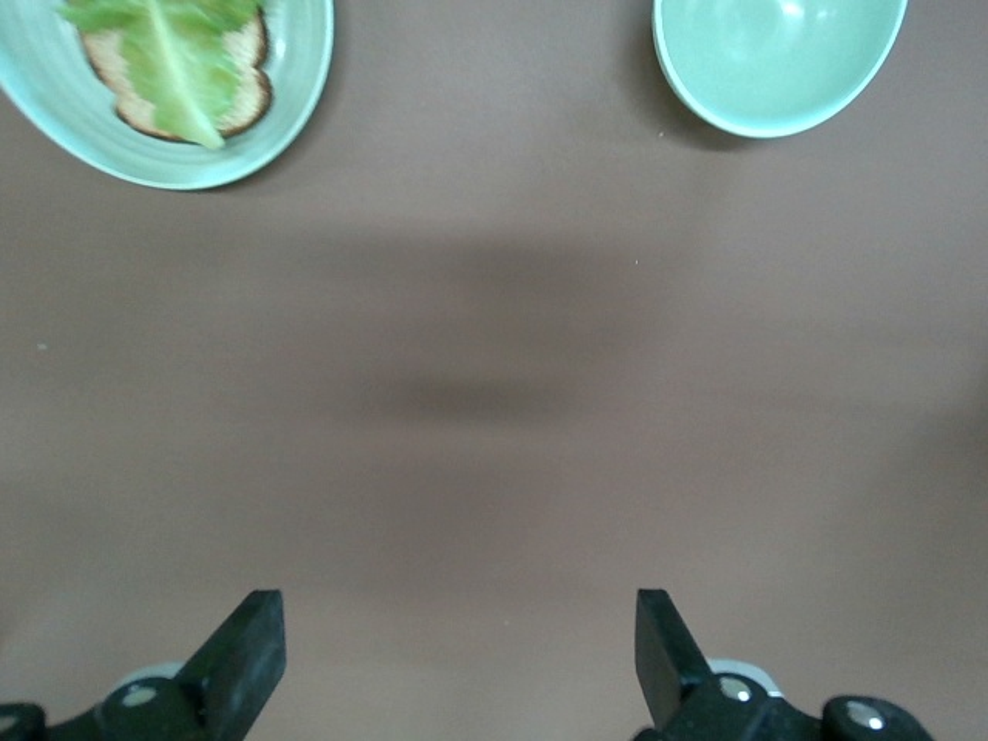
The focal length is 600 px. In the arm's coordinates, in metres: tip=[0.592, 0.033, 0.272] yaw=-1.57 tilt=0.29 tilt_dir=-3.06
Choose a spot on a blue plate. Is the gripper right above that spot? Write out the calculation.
Blue plate: at (47, 73)
Going straight down, the gripper lands at: (473, 323)
Gap right in the picture ≈ -0.247 m
Gap up in the picture ≈ 0.161 m
Picture right, in the arm's axes = (cos(yaw), sin(yaw)) = (cos(-1.57), sin(-1.57)) = (0.001, -1.000)
Picture up, in the arm's axes = (-sin(yaw), cos(yaw)) = (1.000, 0.001)
Move = gap right × picture right + gap up × picture up = -0.247 × (0.001, -1.000) + 0.161 × (1.000, 0.001) = (0.161, 0.247) m
Target = tip + move = (0.592, 0.033) + (0.161, 0.247) = (0.753, 0.280) m
Distance to move = √(0.161² + 0.247²) = 0.295 m
Lined up (within 0.02 m)? 0.295 ≥ 0.02, so no
